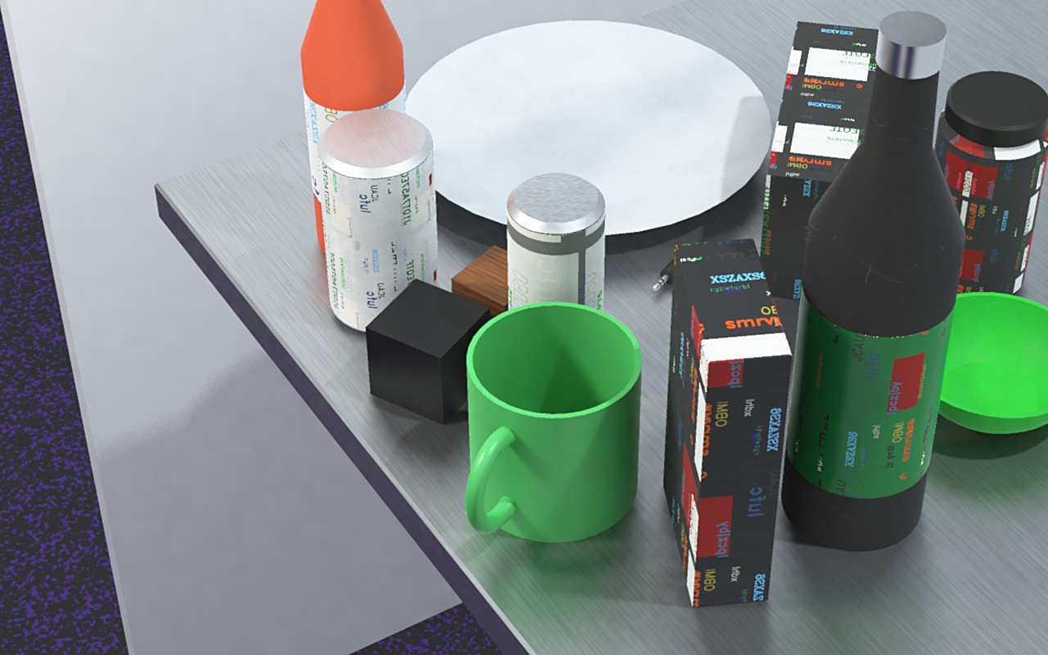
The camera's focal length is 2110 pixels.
Camera-to-plate at column 593, row 119 range?
=> 141.3cm.
how far away is the bottle at column 876, row 312 from the camera in this shot
=> 101.0cm.
The can at column 377, row 210 — depth?
=> 118.9cm.
